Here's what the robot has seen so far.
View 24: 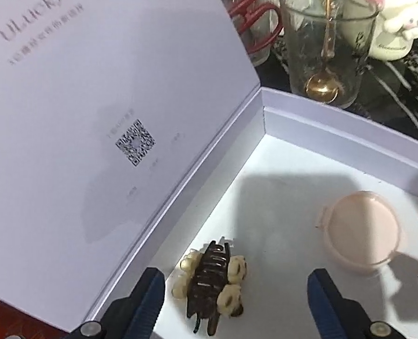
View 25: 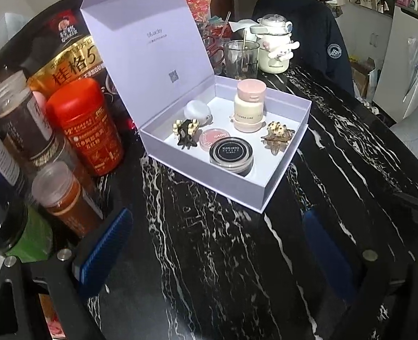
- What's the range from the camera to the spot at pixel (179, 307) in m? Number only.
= 0.225
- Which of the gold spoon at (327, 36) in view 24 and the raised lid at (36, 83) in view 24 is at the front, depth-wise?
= raised lid
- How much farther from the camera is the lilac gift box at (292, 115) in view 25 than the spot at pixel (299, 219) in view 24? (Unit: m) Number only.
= 0.200
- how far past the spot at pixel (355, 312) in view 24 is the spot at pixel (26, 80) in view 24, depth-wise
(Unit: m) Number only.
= 0.031
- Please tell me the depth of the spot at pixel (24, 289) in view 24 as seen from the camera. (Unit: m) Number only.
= 0.115
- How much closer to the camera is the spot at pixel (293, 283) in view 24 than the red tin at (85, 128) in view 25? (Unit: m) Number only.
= 0.108
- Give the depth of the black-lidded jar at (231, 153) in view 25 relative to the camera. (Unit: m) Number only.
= 0.330
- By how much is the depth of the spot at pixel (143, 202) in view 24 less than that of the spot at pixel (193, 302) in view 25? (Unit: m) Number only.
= 0.064
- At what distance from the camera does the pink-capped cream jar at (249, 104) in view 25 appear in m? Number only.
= 0.357
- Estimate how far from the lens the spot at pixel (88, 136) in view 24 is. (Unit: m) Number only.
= 0.133
